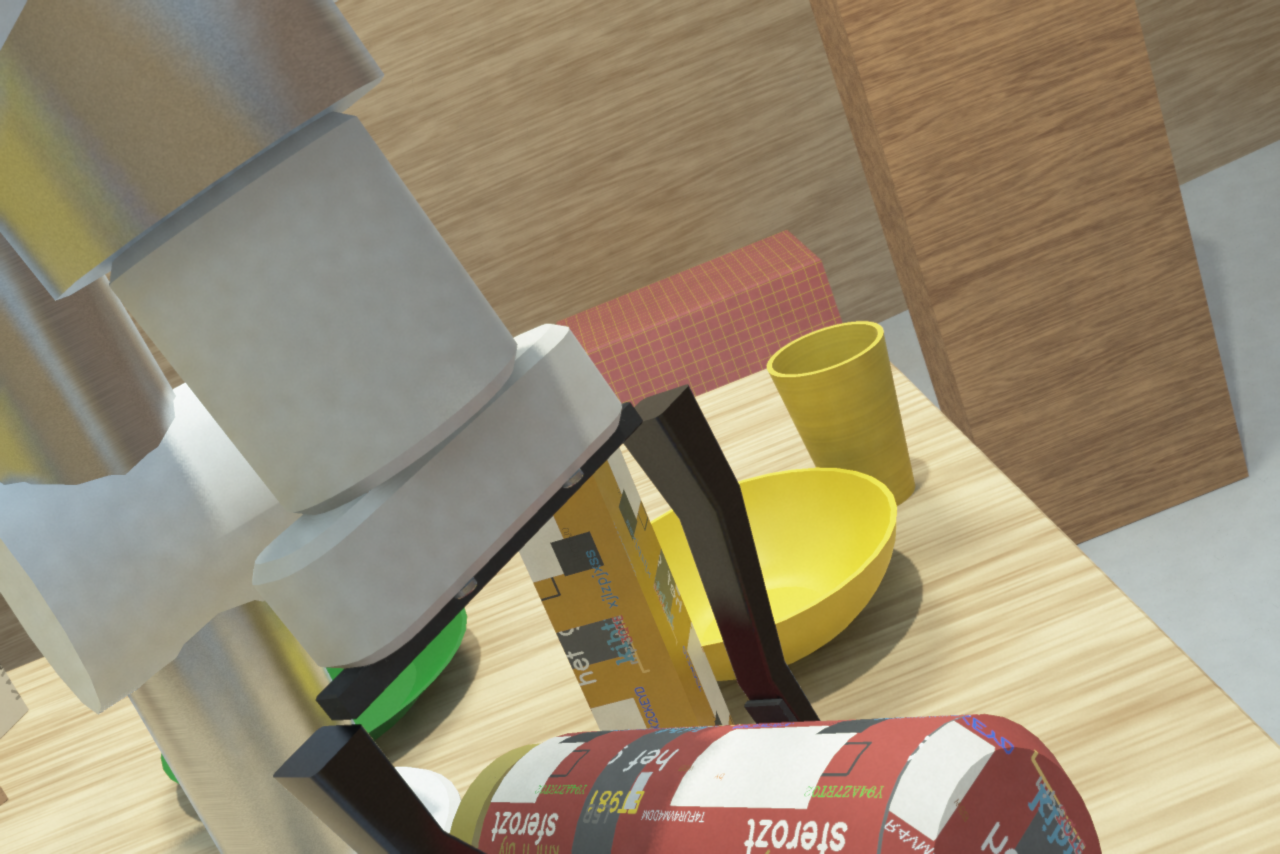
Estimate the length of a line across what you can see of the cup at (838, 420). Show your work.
Physical size ≈ 5.7 cm
Edge pixels: (797, 429), (899, 408)
Apparent size = √((899 - 797)² + (429 - 408)²) = 104 px
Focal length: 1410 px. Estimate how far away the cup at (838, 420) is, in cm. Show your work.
Distance = focal length · physical size / apparent size = 1410 · 5.7 / 104 = 77.3 cm
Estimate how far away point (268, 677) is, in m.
0.550
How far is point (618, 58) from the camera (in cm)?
342.0
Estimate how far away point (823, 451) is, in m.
0.771
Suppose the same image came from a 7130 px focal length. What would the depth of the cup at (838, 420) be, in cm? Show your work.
Distance = focal length · physical size / apparent size = 7130 · 5.7 / 104 = 390.8 cm
